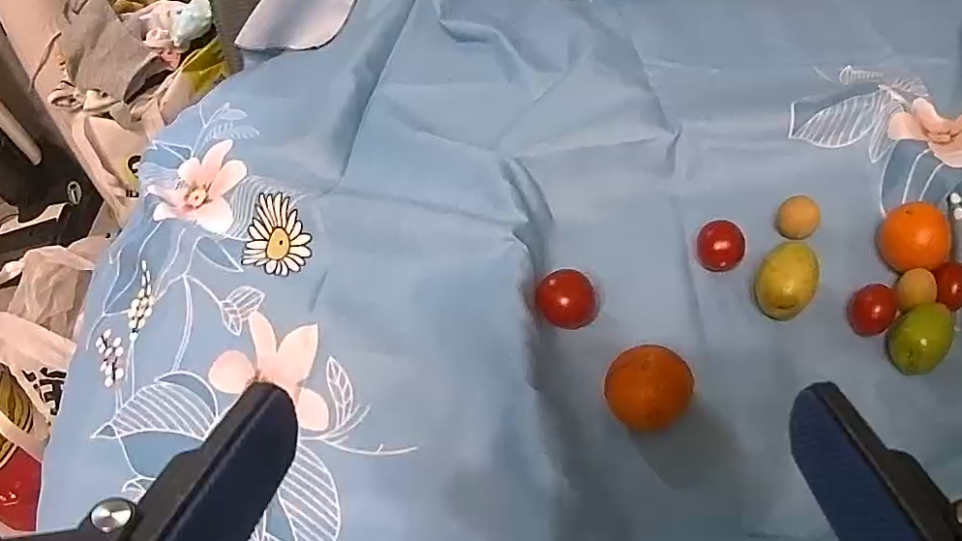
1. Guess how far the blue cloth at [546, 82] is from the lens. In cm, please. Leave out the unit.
44.9
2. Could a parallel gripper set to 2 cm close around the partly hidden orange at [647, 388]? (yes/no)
no
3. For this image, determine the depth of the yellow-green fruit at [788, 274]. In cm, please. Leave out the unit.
29.5
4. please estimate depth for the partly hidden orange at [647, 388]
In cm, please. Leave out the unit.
25.7
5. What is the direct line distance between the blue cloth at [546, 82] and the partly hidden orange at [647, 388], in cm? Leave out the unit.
26.8
